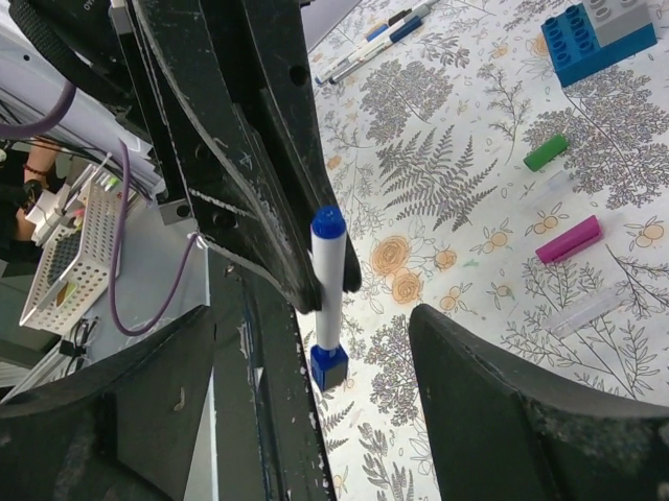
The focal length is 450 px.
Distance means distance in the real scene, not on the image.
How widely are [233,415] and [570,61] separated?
42.2cm

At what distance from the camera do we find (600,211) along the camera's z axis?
30.2 centimetres

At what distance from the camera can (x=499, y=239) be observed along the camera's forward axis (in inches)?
13.46

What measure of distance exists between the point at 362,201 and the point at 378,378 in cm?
18.8

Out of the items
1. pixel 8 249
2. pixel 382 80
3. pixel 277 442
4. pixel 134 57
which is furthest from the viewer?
pixel 8 249

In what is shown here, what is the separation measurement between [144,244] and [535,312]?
0.70 m

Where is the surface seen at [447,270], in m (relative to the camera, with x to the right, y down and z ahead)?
(0.088, 0.016, 0.358)

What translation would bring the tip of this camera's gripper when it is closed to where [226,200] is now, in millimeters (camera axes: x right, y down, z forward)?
(-34, -39, 24)

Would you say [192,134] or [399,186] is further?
[399,186]

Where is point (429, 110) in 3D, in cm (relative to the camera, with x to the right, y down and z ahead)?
(9.5, -14.3, 46.5)

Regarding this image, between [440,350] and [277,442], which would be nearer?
[440,350]

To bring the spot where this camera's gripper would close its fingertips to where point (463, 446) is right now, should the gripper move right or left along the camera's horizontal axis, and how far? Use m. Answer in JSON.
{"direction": "right", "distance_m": 0.035}

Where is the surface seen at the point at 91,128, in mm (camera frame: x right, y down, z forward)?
(-433, -217, 783)

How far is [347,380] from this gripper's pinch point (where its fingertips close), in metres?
0.24

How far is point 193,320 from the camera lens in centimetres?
12.2

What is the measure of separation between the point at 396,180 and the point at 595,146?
17.3 centimetres

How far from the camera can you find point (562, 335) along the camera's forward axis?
279 mm

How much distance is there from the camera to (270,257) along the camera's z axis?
0.528 feet

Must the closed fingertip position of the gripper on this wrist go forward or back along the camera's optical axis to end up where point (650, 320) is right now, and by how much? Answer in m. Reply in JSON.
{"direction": "forward", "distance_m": 0.106}

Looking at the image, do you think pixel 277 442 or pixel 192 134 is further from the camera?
pixel 277 442

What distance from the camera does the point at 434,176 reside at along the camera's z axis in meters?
0.41

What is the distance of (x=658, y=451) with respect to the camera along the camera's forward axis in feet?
0.15

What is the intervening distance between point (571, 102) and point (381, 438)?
294mm

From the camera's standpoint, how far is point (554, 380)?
82 mm

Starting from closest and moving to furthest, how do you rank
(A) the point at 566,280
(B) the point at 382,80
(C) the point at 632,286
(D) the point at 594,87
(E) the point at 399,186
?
(C) the point at 632,286
(A) the point at 566,280
(D) the point at 594,87
(E) the point at 399,186
(B) the point at 382,80

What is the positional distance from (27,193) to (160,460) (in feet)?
5.26

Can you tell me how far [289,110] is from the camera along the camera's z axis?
0.16 metres
